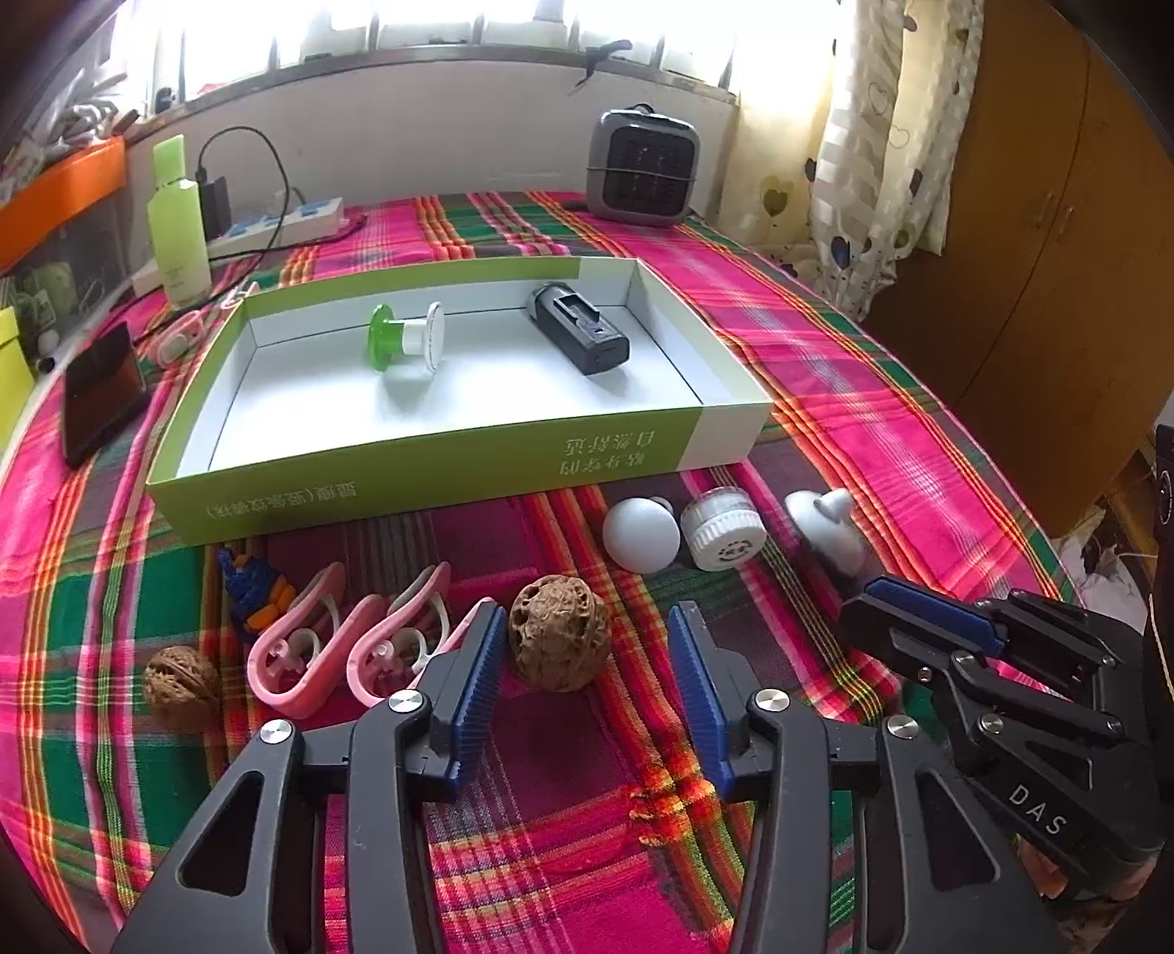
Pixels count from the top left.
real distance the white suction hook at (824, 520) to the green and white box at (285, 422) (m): 0.228
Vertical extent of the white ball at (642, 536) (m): 0.023
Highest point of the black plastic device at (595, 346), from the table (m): 0.024
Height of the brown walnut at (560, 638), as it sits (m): 0.025
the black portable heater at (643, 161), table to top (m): 0.120
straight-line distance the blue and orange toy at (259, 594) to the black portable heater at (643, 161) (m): 0.484
